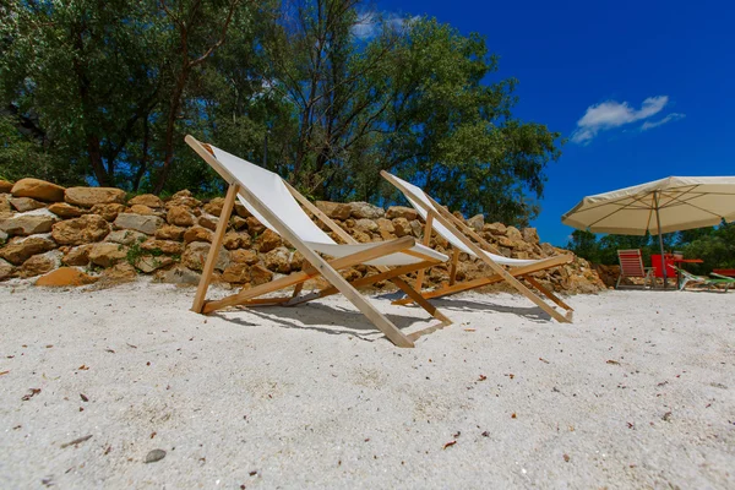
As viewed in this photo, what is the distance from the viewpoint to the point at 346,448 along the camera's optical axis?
1.03m

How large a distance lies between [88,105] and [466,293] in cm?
653

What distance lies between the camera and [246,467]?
3.04ft

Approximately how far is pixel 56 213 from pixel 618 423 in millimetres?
4931

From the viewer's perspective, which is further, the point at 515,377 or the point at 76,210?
the point at 76,210

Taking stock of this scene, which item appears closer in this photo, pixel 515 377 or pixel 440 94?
pixel 515 377

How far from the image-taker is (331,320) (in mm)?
2590

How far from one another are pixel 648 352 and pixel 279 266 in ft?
10.8

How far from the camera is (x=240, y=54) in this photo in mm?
8250

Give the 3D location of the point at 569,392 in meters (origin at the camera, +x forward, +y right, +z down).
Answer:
(1.43, 0.84, 0.62)

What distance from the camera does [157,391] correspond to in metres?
1.25

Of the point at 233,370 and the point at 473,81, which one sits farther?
the point at 473,81

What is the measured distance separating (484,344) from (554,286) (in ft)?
11.7

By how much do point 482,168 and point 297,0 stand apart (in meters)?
5.99

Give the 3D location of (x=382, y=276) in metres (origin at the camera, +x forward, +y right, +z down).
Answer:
(2.68, 0.12, 0.24)

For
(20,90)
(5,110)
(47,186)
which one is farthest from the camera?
(5,110)

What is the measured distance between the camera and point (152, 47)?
5.98 metres

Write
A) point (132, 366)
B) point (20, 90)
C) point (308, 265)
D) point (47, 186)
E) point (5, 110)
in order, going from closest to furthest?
point (132, 366)
point (308, 265)
point (47, 186)
point (20, 90)
point (5, 110)

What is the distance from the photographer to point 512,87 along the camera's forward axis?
10984 millimetres

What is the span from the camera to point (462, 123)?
31.4ft

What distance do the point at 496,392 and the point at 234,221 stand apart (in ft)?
11.8

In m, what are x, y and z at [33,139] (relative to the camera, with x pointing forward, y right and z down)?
(7.64, -7.47, -2.37)

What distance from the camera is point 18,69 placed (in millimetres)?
5238
